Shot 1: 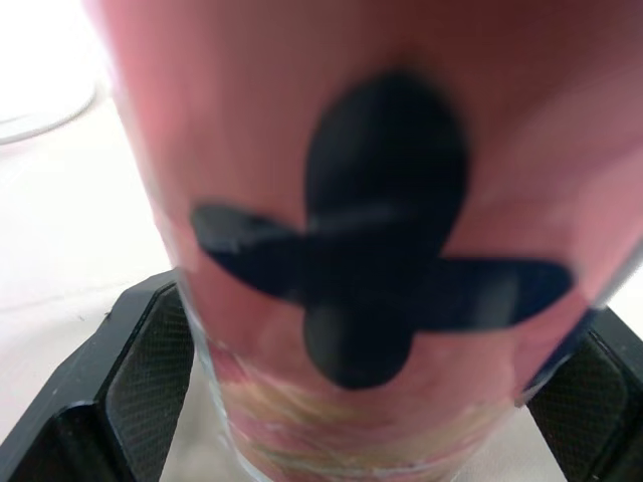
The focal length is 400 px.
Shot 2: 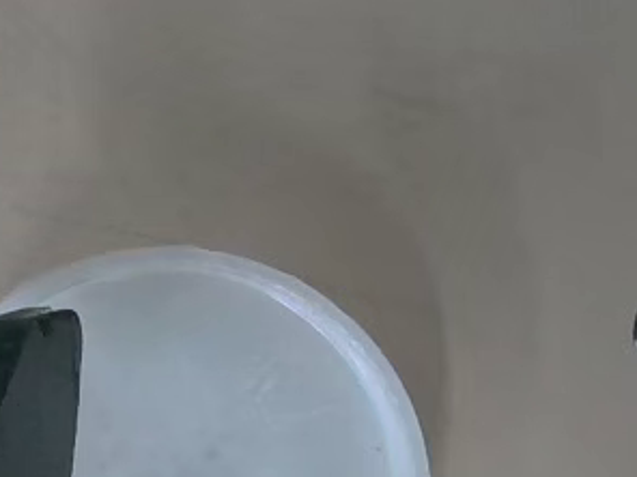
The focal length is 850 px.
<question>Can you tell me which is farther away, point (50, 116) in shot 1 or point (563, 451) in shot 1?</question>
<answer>point (50, 116) in shot 1</answer>
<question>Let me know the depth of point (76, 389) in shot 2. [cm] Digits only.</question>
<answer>8.7</answer>
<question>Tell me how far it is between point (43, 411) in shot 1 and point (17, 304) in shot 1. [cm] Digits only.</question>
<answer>7.7</answer>
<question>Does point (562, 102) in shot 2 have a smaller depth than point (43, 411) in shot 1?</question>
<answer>No</answer>
